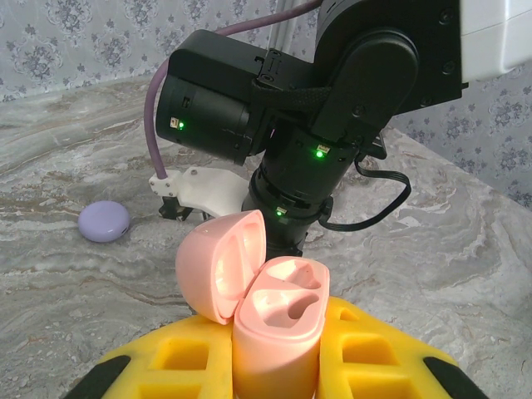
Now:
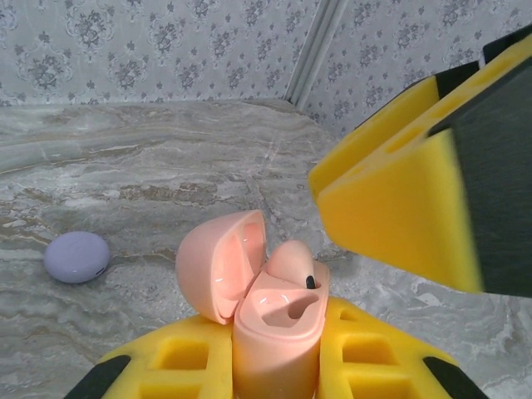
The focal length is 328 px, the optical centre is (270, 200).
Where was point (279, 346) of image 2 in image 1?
moved
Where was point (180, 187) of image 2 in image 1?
[179, 152]
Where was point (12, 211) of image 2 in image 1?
[43, 192]
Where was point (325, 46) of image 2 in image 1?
out of view
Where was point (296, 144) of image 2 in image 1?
hidden
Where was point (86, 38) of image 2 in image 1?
[67, 24]
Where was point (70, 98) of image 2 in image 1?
[65, 84]
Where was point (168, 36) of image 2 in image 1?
[143, 8]
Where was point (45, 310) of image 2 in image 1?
[88, 264]
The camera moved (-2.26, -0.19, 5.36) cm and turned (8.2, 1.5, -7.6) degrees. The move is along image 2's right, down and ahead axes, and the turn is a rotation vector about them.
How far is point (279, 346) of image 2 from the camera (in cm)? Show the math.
Same point in image 1: it moved, so can't triangulate
Depth ≈ 6.5 cm
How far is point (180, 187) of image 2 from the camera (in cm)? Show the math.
Same point in image 1: (179, 152)
Lens distortion: small
Without the rotation = (179, 152) rotated by (-8.2, -1.5, 7.6) degrees = (175, 187)
Disparity in x = 175 - 180 = -5 px, too small to triangulate
Depth ≈ 41.3 cm
